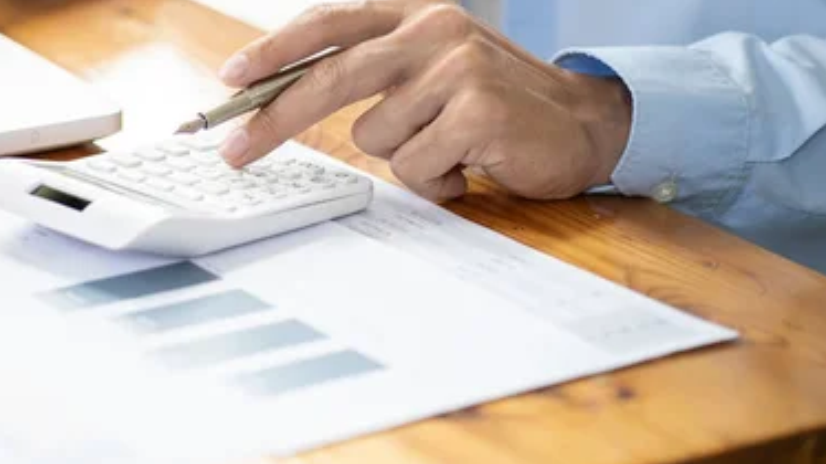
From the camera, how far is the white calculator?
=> 104.5 cm
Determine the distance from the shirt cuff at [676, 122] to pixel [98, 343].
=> 30.7 cm
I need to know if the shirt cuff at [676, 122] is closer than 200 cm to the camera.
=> yes
